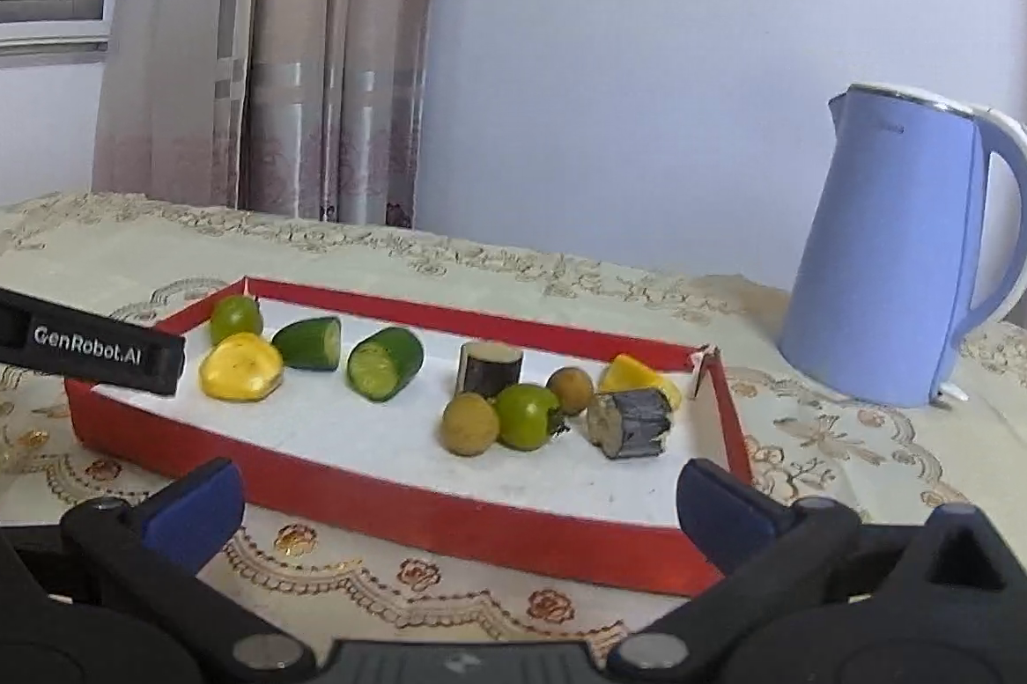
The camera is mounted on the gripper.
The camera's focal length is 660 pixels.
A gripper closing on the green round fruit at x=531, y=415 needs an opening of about 0.03 metres.
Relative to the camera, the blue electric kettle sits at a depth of 0.41 metres.
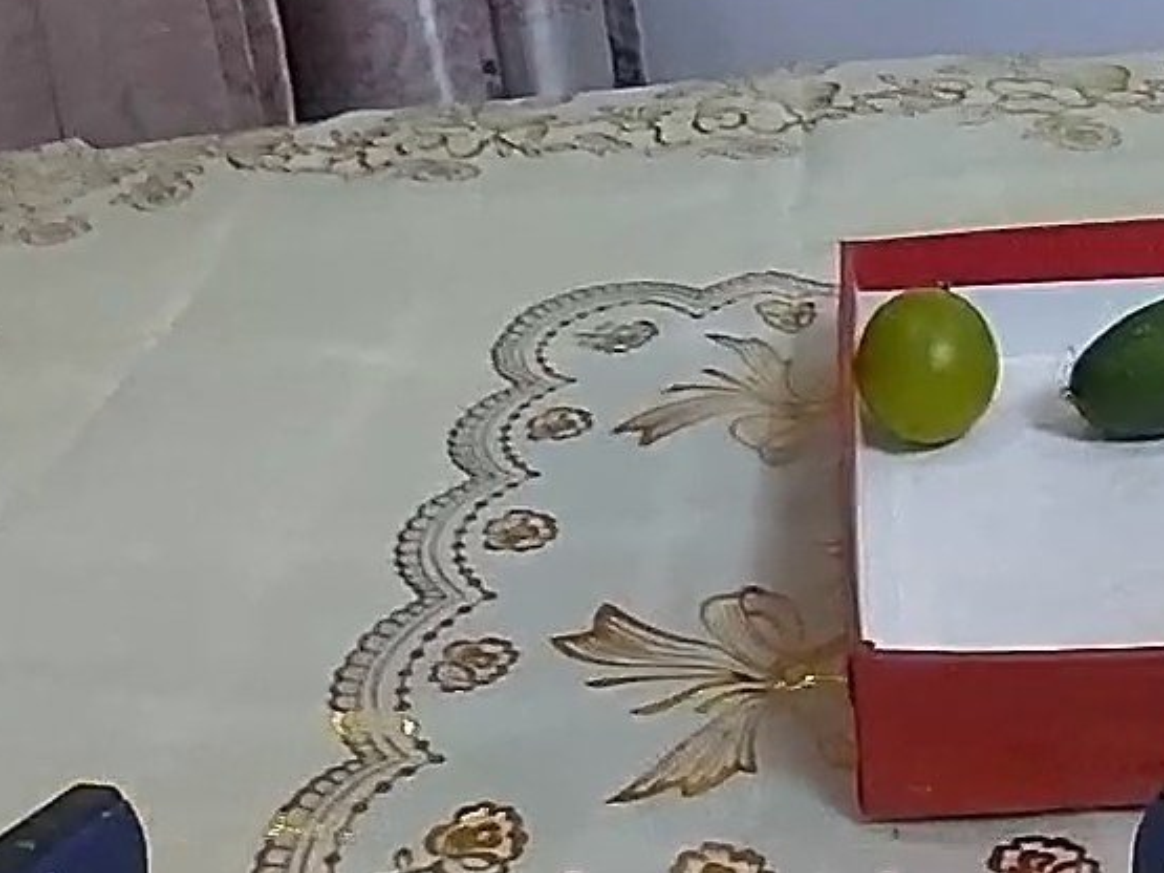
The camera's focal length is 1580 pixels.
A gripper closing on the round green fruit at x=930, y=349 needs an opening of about 0.03 metres.
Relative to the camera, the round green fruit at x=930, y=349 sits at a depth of 0.35 metres.
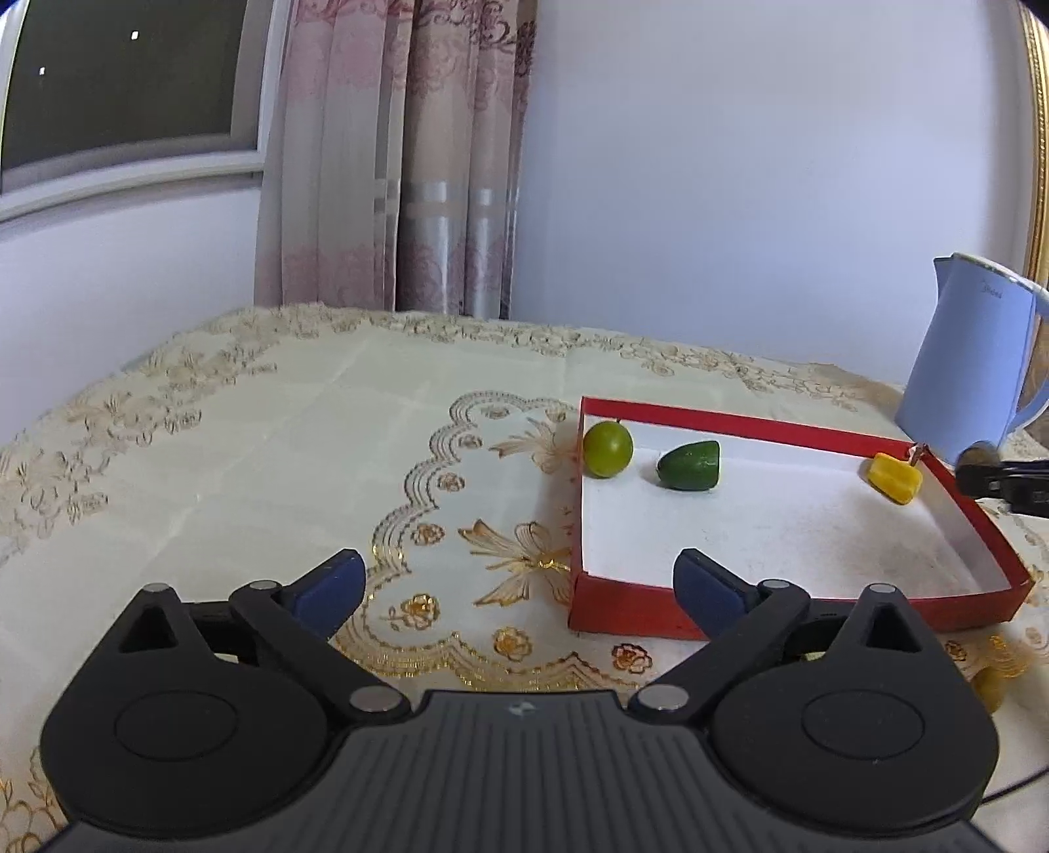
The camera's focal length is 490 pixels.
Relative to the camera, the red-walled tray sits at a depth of 0.29 metres.
